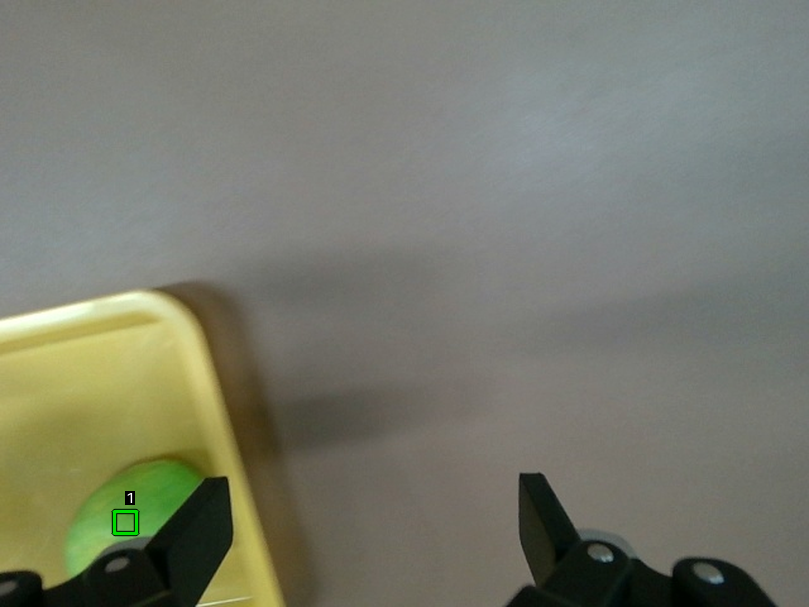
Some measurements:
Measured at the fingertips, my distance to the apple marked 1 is 20 cm.
